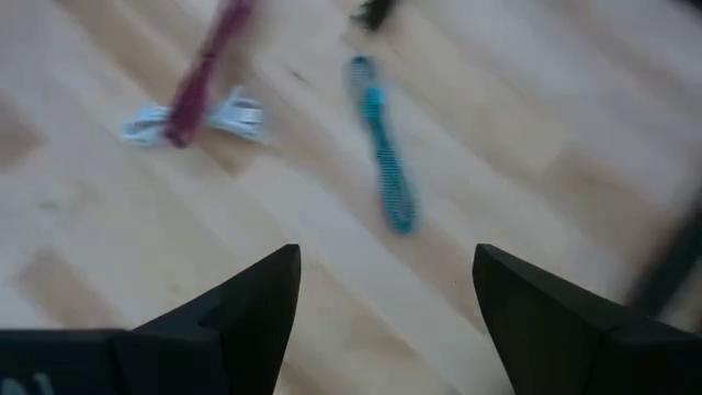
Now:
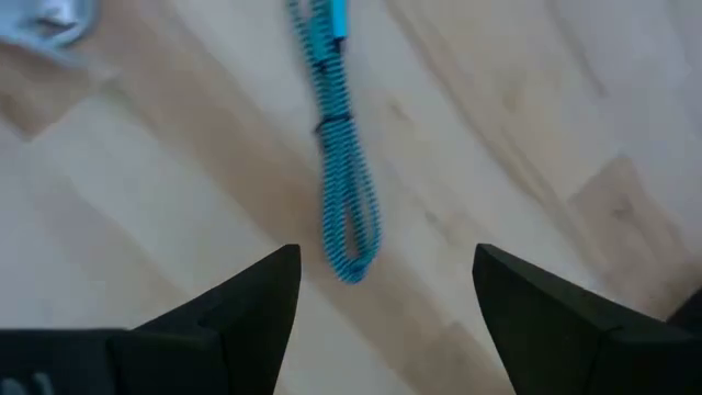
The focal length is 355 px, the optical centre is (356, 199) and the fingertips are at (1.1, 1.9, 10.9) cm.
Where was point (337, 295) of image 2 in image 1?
[394, 245]
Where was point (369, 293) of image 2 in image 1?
[417, 246]
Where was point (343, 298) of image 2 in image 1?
[399, 247]
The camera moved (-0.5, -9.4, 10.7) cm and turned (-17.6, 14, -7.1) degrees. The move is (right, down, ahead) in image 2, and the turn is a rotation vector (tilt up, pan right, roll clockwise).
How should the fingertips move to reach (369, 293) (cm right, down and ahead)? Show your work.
Match in image 1: (417, 246)
Lens distortion: small
Without the rotation = (417, 246) rotated by (17.6, -14, 7.1) degrees = (330, 138)
Parallax in y = 138 - 293 = -155 px
Pixels from centre = 138 - 199 = -61 px
Depth = (focal length * move down - pixels from centre * move ahead) / parallax = (355 * (-9.4) - (-61) * 10.7) / (-155) = (-3337 - (-652.7)) / (-155) = -2684.3 / (-155) = 17.3 cm
Right of the camera = (x - centre x) * depth / focal length = (369 - 356) * 17.3 / 355 = 0.6 cm
Down from the camera = (y - centre y) * depth / focal length = (293 - 199) * 17.3 / 355 = 4.6 cm
From the fingertips = (right, down, depth) - fingertips = (0.6, 4.6, 17.3) - (1.1, 1.9, 10.9) = (-0.5, 2.7, 6.4) cm
Would closing now pinch that exact spot? no
